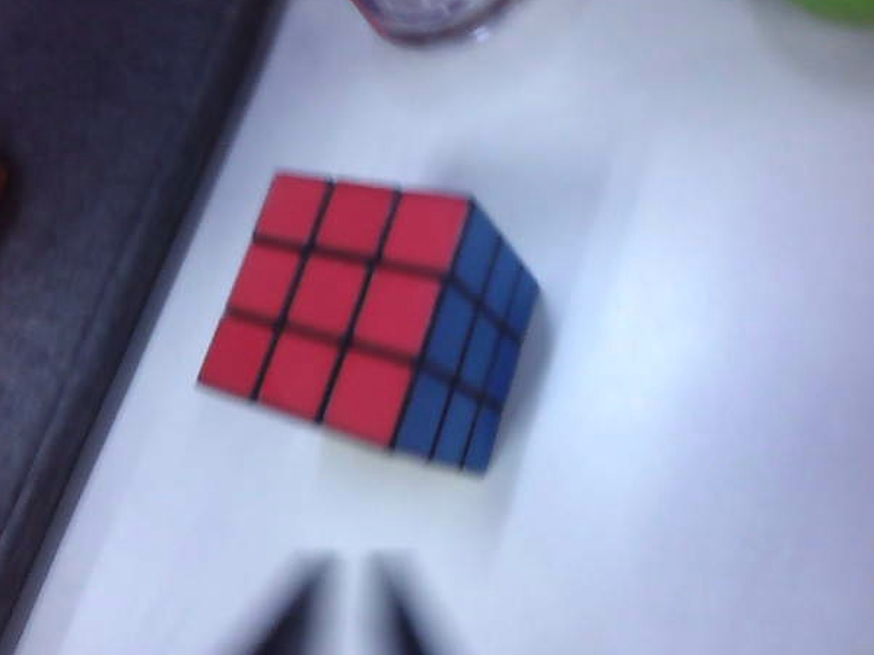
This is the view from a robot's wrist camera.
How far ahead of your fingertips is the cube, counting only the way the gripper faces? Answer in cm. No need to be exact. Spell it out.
Six centimetres

